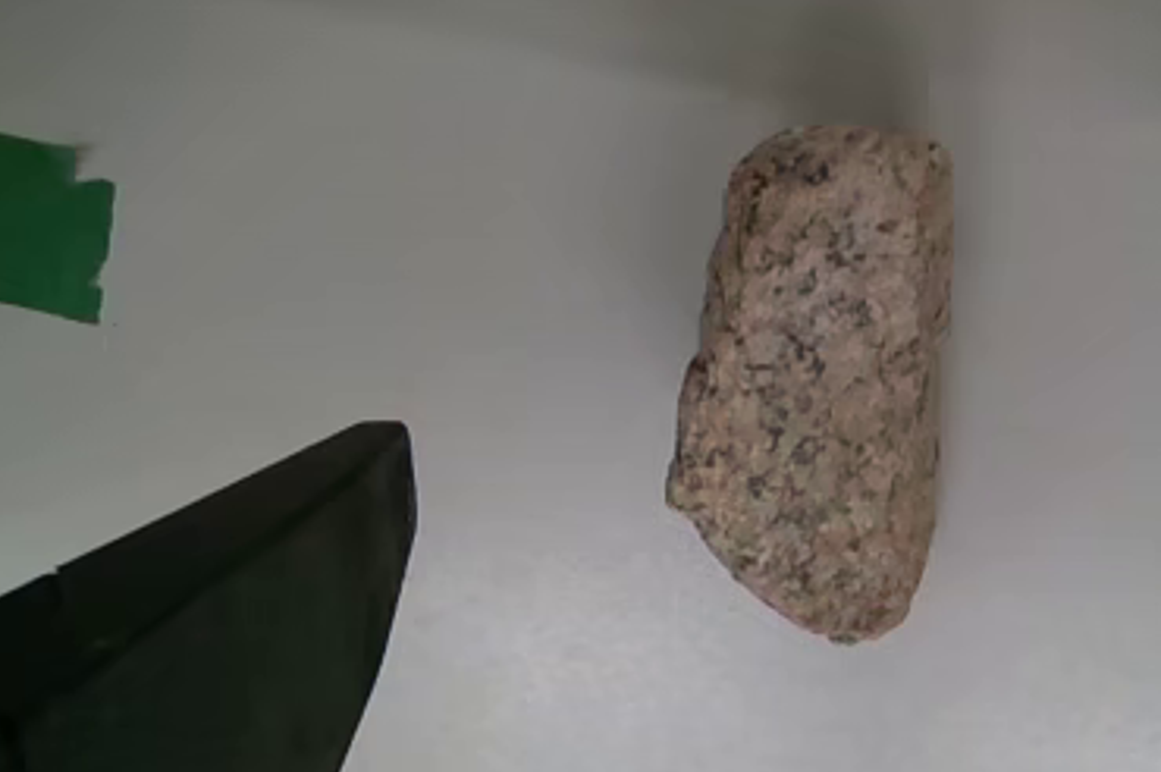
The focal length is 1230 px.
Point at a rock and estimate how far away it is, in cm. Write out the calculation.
Pixel: (801, 478)
Edges: (793, 619), (828, 128)
Span in pixels = sqrt((828 - 793)^2 + (619 - 128)^2) = 492 px
Actual span: about 5.9 cm
Depth = focal length * actual span / span in pixels = 1230 * 5.9 / 492 = 14.8 cm
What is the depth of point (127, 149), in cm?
18.1
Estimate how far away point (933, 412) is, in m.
0.155
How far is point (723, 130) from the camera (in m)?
0.169
